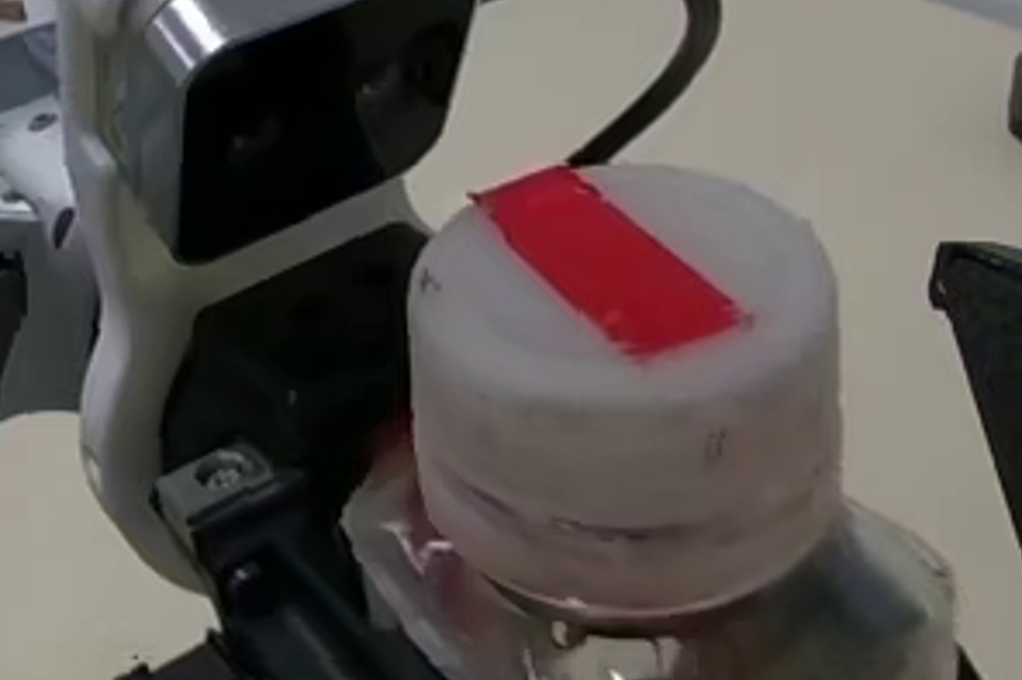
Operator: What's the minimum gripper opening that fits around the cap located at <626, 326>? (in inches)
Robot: Somewhere near 1.4 inches.
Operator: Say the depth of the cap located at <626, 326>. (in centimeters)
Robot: The camera is 10.7 centimeters from the cap located at <626, 326>.
